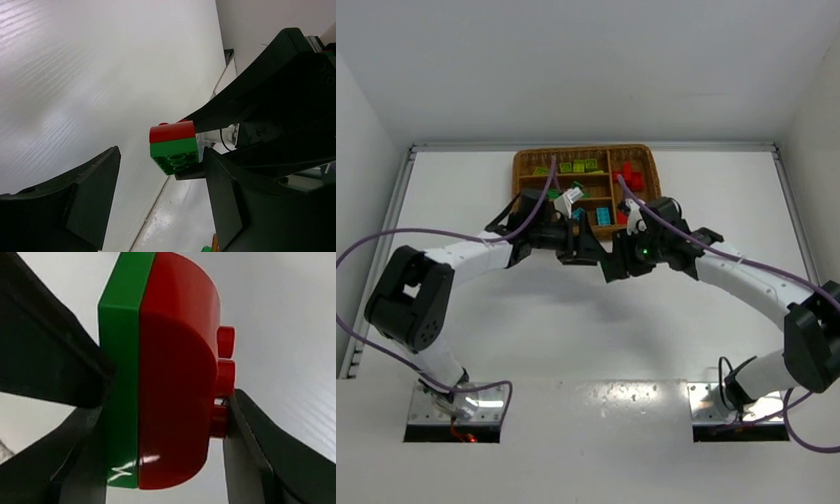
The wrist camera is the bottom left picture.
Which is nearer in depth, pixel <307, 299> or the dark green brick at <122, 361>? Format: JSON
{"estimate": "dark green brick at <122, 361>"}

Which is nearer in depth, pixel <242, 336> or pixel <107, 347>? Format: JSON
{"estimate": "pixel <107, 347>"}

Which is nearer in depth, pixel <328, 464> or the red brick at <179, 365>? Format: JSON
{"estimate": "pixel <328, 464>"}

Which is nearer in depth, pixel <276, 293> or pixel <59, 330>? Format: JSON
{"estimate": "pixel <59, 330>"}

